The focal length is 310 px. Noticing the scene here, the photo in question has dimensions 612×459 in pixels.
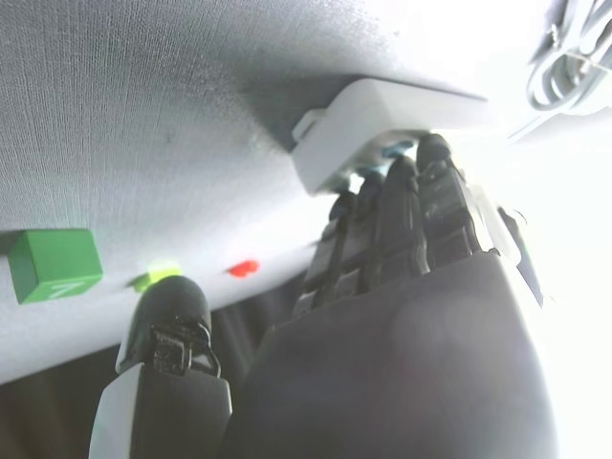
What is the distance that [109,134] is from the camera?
9.8cm

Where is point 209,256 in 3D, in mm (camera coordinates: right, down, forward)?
(-100, 16, 271)

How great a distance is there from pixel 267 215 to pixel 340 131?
0.127 metres

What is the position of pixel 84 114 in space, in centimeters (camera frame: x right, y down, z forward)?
(-6.9, -3.6, 8.8)

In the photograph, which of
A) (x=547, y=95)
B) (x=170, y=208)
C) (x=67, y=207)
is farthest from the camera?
(x=547, y=95)

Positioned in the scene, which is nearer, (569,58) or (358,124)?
(358,124)

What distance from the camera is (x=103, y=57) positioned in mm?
76

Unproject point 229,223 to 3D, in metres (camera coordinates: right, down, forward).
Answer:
(-0.067, -0.010, 0.218)

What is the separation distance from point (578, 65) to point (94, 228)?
28.5 centimetres

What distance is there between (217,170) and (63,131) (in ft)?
0.211

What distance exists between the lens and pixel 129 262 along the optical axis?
0.201 m

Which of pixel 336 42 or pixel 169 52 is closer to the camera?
pixel 169 52

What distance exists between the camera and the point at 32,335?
0.247 meters

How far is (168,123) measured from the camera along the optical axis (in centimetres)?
10.7

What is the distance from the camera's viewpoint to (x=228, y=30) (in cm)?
8.5

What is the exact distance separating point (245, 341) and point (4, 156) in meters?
0.642

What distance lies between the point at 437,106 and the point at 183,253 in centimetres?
19.6

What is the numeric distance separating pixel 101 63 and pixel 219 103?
3.8 centimetres

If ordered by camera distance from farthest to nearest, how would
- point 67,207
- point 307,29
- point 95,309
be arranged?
point 95,309 → point 67,207 → point 307,29

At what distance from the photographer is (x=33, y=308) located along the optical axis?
0.195m

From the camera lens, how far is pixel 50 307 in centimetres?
20.7

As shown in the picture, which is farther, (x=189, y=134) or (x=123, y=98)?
(x=189, y=134)

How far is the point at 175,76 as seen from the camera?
0.091m
